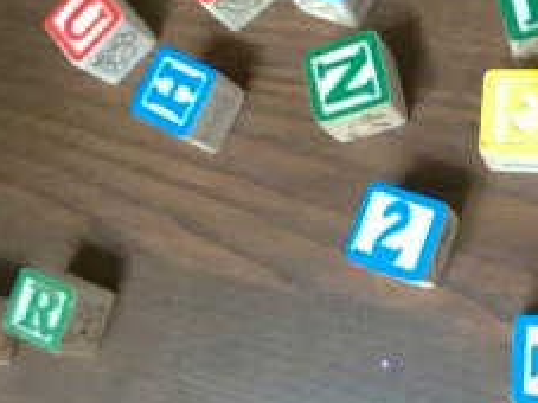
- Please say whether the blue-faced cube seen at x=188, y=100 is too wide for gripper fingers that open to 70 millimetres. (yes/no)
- No
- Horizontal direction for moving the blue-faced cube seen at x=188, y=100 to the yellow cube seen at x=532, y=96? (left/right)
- Right
